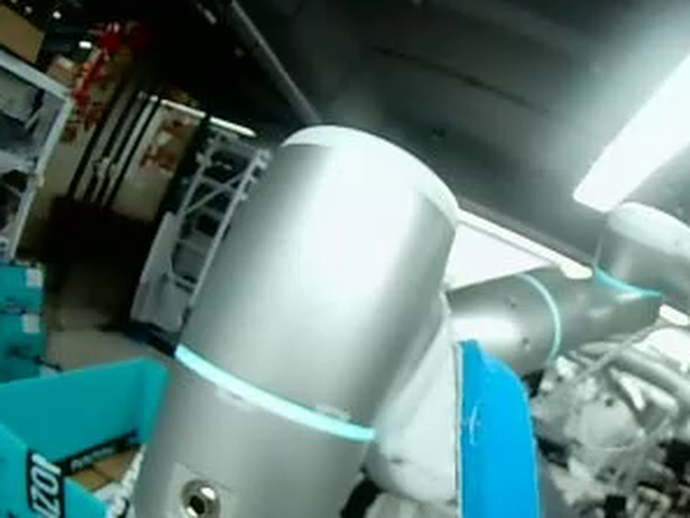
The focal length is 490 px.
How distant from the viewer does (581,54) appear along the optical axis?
2.45 meters

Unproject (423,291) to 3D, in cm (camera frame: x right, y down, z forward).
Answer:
(3.1, 1.3, 18.8)

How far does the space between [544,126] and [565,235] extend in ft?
4.30

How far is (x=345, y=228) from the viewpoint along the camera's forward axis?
0.18 meters

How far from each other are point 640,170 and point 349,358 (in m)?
2.50

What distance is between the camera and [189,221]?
13.405 feet

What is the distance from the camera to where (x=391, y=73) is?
386.1cm

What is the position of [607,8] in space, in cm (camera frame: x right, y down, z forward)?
(118.1, -135.0, 201.7)

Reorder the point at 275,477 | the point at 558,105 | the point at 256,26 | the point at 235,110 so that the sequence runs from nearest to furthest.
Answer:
the point at 275,477, the point at 558,105, the point at 256,26, the point at 235,110

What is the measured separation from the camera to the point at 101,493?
59.6cm

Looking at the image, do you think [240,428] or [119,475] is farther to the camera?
[119,475]

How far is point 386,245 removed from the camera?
0.18m

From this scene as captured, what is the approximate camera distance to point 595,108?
9.177ft

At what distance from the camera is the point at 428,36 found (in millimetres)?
3127

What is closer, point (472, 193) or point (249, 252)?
point (249, 252)

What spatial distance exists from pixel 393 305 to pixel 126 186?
14.473 feet

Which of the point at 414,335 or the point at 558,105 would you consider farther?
the point at 558,105

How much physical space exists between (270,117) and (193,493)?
466.4 centimetres

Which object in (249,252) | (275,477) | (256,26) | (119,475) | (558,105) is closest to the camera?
(275,477)

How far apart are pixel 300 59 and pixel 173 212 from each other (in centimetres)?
161.6

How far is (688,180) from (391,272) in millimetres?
3615

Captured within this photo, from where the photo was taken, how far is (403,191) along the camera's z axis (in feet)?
0.59

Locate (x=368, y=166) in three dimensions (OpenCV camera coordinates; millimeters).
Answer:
(7, -34, 182)
